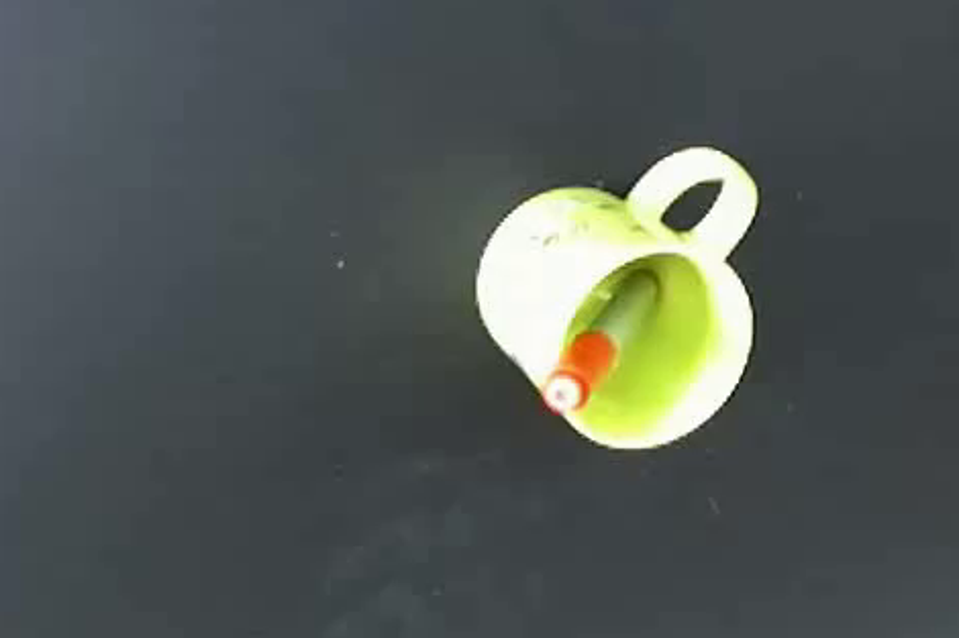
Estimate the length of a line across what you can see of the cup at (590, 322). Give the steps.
Actual size ≈ 10.3 cm
Edge pixels: (500, 349), (739, 278)
Apparent size = √((739 - 500)² + (349 - 278)²) = 249 px
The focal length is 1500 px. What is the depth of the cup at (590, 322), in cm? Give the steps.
Distance = focal length · actual size / apparent size = 1500 · 10.3 / 249 = 62.0 cm
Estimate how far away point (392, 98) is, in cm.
62.0
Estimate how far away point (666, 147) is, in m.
0.666
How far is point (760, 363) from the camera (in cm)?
73.1
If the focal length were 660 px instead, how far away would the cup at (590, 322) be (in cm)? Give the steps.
Distance = focal length · actual size / apparent size = 660 · 10.3 / 249 = 27.3 cm
